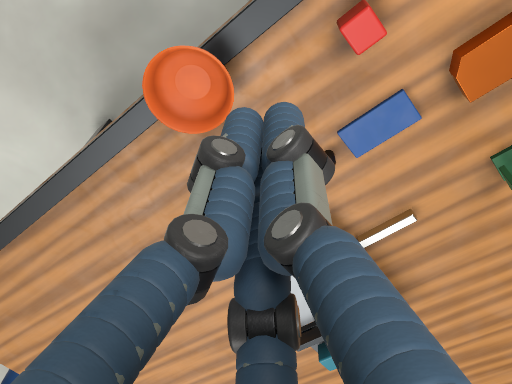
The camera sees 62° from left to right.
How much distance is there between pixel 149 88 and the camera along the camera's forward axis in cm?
52.0

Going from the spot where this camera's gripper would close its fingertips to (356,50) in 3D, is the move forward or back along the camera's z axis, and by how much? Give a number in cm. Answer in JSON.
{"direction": "forward", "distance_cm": 32.0}

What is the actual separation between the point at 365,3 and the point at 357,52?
5.2 cm

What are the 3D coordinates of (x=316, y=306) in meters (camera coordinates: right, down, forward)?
(0.011, 0.021, 0.078)

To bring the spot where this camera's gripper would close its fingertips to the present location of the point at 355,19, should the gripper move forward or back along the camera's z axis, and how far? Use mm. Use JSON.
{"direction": "forward", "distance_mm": 301}

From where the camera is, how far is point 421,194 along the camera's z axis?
25.14 inches

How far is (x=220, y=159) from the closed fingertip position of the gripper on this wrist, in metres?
0.041

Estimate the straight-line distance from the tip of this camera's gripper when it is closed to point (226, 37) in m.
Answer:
0.386

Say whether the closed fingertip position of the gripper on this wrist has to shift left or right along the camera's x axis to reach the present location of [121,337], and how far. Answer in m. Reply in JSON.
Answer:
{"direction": "left", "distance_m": 0.027}

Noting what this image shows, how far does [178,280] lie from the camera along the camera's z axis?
3.54 inches

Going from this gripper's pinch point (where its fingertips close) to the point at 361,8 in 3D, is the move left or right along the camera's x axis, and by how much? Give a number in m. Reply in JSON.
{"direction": "right", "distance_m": 0.112}

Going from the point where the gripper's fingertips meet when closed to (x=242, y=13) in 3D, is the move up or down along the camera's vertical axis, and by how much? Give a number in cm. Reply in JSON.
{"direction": "up", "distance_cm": 18.8}

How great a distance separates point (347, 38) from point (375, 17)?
35 mm

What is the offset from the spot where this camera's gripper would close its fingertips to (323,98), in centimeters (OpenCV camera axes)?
(8.5, -10.4, 39.6)

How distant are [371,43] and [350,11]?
0.150 feet

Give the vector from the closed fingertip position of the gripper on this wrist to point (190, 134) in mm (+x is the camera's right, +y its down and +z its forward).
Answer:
(-95, -62, 437)

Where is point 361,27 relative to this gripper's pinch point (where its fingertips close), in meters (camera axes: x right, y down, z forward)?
(0.112, -0.162, 0.305)

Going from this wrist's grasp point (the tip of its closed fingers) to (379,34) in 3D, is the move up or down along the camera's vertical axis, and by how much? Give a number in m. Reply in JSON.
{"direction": "up", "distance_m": 0.155}

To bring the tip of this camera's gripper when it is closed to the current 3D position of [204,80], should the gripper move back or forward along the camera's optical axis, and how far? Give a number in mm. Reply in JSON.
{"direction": "forward", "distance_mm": 371}

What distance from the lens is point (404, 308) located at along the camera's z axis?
6.8 cm
